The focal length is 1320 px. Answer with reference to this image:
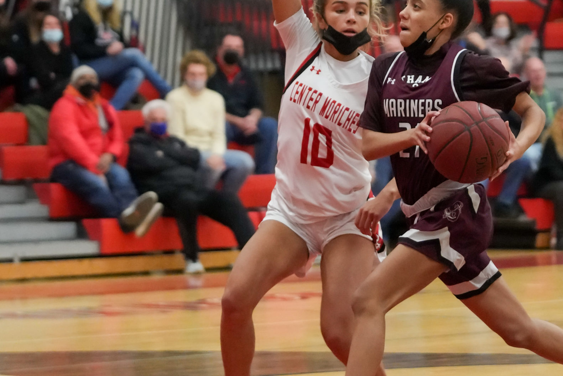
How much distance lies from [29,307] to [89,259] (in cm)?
250

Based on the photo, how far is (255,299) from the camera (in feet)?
15.5

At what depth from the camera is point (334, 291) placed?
4.73 meters

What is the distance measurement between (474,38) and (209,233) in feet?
13.7

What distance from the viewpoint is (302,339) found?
26.0 feet

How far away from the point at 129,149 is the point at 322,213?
8341 mm

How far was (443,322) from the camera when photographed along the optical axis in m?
8.62

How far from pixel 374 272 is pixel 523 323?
1.97ft

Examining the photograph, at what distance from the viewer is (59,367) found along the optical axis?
7061 mm

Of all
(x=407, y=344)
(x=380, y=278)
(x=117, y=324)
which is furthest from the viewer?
(x=117, y=324)

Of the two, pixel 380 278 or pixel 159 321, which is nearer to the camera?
pixel 380 278

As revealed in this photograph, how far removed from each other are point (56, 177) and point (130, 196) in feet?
2.46

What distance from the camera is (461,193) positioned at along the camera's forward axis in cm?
447

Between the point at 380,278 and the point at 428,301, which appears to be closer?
the point at 380,278

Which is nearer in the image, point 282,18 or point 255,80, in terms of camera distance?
point 282,18

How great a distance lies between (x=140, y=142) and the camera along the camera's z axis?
509 inches

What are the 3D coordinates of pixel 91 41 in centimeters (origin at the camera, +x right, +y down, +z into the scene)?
(-203, -156, 1417)

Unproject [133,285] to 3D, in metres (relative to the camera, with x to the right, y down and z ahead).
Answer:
(-1.31, 0.86, 11.71)

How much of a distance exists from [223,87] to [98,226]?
223 cm

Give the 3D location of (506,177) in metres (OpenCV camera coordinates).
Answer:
(2.52, -0.12, 14.69)

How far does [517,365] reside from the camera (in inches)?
258

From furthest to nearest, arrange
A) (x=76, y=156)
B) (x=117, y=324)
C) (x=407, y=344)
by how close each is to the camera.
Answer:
1. (x=76, y=156)
2. (x=117, y=324)
3. (x=407, y=344)

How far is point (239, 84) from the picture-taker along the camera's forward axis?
46.3 ft
